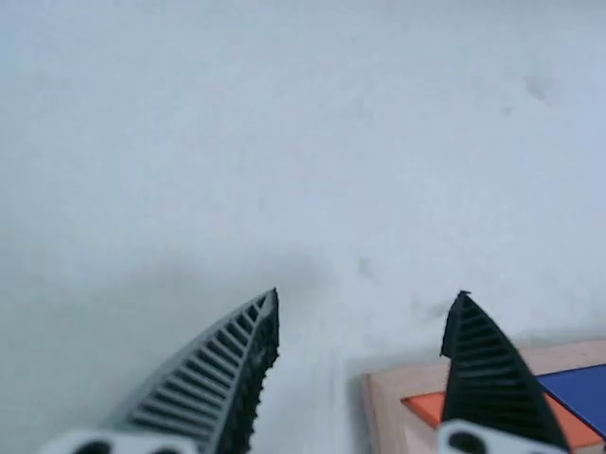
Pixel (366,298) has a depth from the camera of 16.4 cm.
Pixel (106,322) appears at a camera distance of 14.3 cm.
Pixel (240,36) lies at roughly 19.0 cm from the camera.
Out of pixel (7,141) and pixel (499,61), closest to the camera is pixel (7,141).
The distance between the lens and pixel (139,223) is 15.6 cm.
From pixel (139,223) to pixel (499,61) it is 18.9 cm.
